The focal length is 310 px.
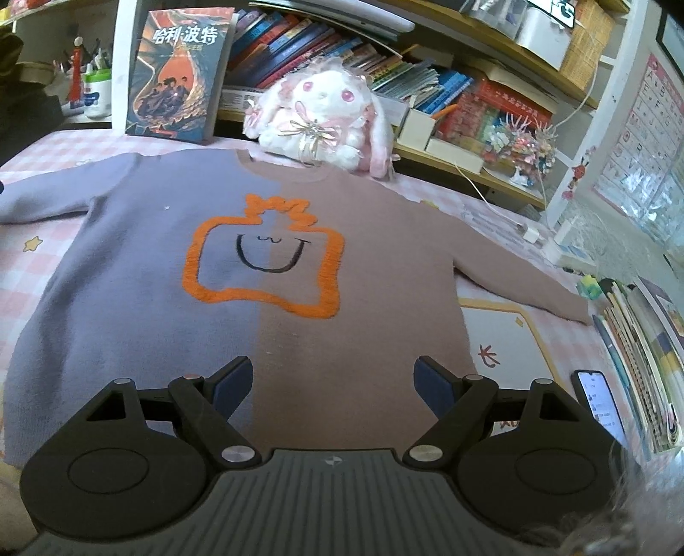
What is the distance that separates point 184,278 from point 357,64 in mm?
501

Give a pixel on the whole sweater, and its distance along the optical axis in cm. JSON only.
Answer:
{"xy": [265, 274], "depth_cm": 26.3}

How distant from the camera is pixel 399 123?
1.774 feet

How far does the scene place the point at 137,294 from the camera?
0.695ft

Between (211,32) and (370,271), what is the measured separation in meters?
0.426

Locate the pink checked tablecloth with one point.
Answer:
(30, 265)

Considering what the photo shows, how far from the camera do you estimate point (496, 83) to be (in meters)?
0.491

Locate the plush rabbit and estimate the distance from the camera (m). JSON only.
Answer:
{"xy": [325, 116], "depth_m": 0.410}

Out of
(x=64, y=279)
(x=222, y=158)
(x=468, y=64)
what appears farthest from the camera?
(x=468, y=64)

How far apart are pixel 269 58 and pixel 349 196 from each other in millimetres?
327

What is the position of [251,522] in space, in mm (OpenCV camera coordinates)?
(-12, 36, 38)

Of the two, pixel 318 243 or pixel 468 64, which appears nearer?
pixel 318 243

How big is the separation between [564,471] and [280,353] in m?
0.190

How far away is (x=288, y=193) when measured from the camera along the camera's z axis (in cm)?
37.4

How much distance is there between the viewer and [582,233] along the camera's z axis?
0.463m

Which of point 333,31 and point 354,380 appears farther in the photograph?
point 333,31

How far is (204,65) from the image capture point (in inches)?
14.54

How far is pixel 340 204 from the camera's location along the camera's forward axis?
38.5 centimetres

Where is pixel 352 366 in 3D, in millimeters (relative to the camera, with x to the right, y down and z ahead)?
(16, 58, 223)

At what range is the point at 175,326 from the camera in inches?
7.96
